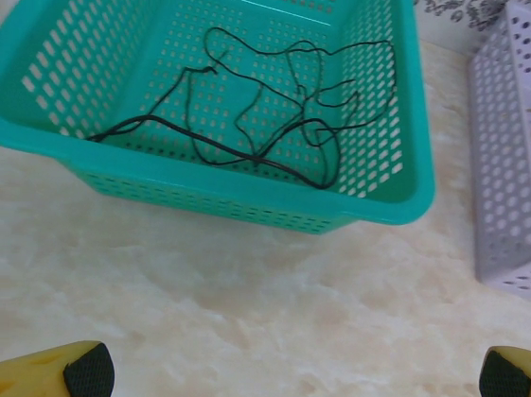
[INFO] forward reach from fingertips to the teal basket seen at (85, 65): 21.9 centimetres
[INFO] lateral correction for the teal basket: Left
